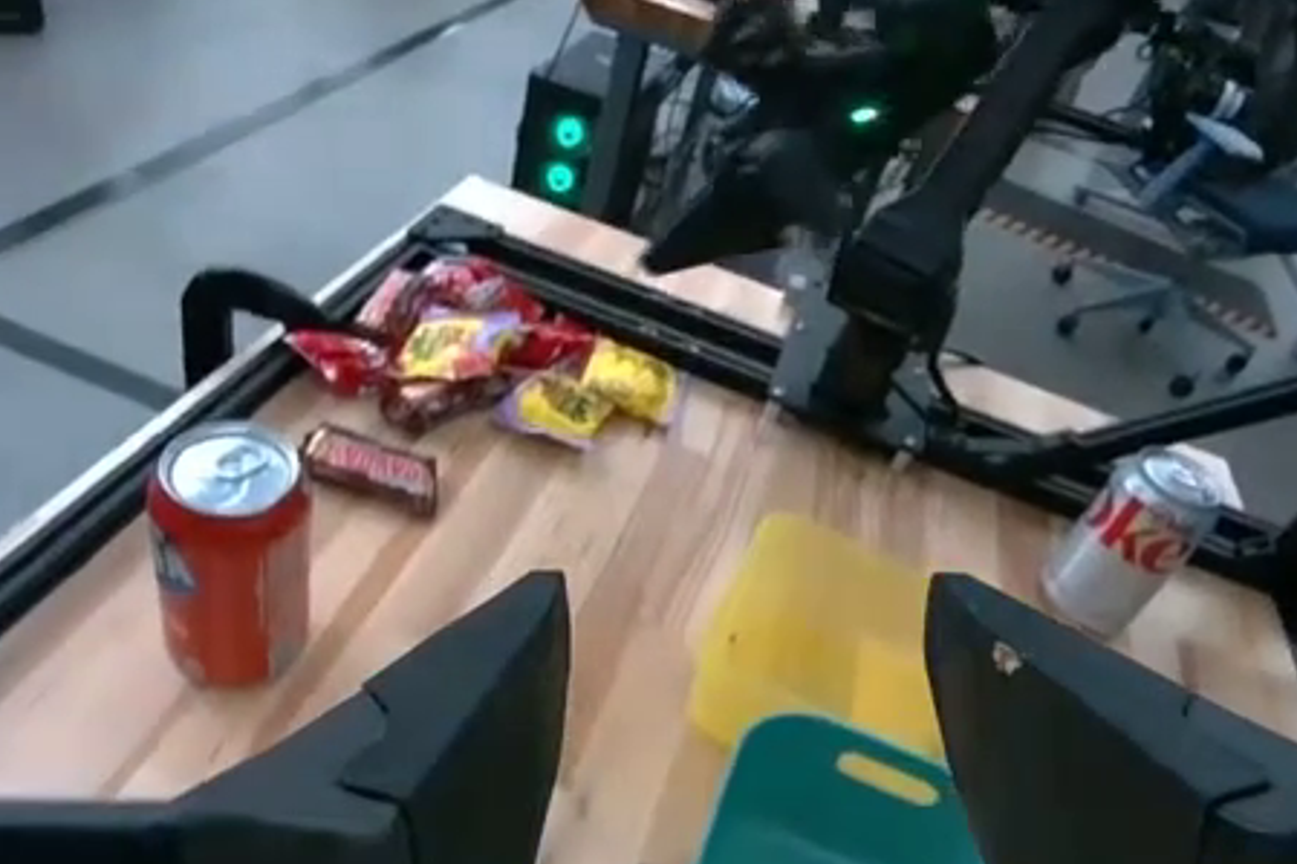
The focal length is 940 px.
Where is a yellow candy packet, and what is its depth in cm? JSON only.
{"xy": [631, 379], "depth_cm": 70.1}
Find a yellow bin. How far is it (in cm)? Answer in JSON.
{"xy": [813, 640], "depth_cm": 56.7}
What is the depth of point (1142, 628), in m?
0.66
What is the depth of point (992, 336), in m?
2.83
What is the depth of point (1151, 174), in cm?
284.2
